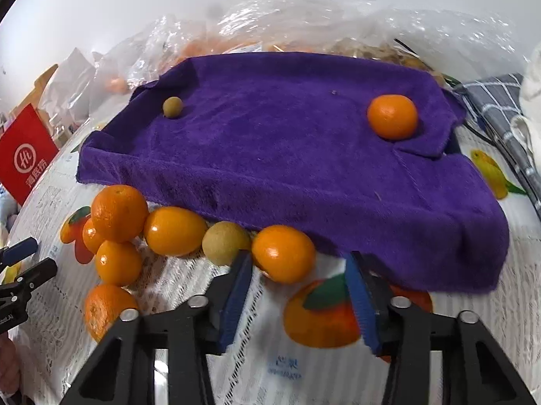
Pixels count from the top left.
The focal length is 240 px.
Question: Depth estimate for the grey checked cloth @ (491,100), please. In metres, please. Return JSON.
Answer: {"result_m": 0.186}

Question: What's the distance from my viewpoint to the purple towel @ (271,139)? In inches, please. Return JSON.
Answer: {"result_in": 7.8}

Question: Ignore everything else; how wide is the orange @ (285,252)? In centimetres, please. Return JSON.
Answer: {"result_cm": 3.2}

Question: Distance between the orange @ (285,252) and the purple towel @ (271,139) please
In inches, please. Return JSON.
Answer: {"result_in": 4.6}

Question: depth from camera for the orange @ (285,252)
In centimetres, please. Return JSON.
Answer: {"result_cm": 11.1}

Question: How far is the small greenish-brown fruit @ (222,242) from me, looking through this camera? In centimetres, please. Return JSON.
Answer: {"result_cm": 12.0}

